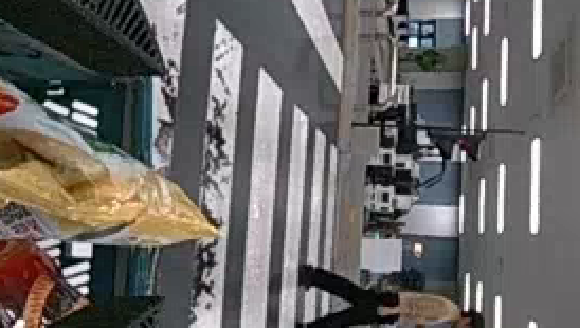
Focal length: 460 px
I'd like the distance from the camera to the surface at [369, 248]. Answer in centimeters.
~853.7 centimeters.
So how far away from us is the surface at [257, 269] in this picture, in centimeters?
~333.2 centimeters.
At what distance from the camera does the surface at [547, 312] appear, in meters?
~5.027 meters.
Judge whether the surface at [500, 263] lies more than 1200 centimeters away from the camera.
No.
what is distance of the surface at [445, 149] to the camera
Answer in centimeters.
~629.9 centimeters.
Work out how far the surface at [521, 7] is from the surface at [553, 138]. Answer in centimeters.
~305.3 centimeters.
